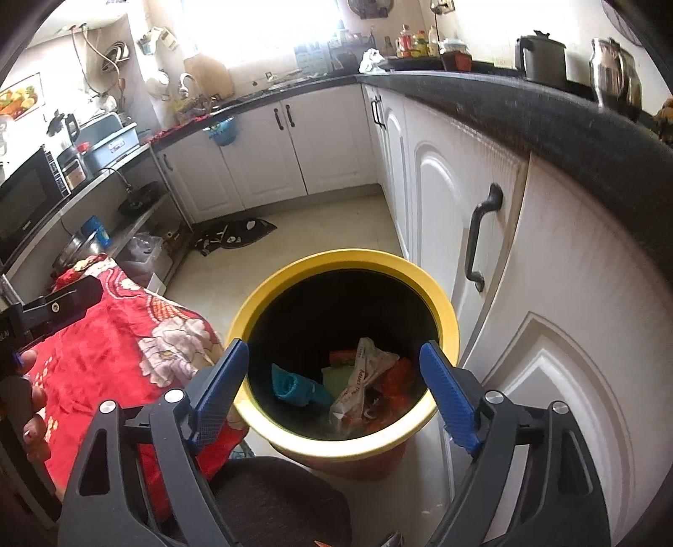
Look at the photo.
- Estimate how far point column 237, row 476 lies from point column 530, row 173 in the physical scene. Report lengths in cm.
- About 38.7 cm apart.
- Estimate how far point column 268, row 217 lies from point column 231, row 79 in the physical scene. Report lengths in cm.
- About 112.4 cm apart.
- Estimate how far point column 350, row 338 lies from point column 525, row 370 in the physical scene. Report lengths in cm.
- About 32.1 cm apart.
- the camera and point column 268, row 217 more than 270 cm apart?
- no
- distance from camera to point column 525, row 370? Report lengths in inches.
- 6.4 in.
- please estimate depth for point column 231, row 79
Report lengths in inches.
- Close to 53.2 in.
